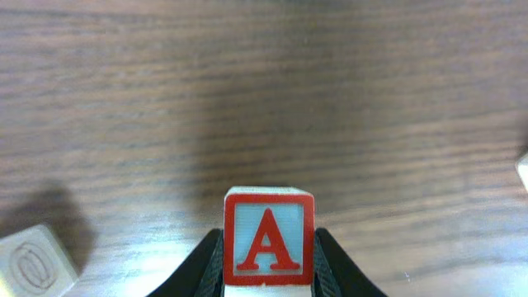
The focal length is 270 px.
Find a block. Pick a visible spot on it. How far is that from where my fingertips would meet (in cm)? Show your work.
Where the fingertips would meet: pixel (263, 243), depth ~ 9.5 cm
Block: pixel (268, 213), depth ~ 8.5 cm
Forward = object depth - fingertip depth = 8.5 - 9.5 = -1.0 cm
Right of the fingertips ~ 0.2 cm
Down from the fingertips ~ -1.3 cm
Total distance = sqrt(forward**2 + right**2 + down**2) = sqrt((-1.0)**2 + 0.2**2 + (-1.3)**2) = 1.7 cm
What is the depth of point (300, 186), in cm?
12.8
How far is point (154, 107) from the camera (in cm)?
12.1
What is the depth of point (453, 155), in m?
0.137
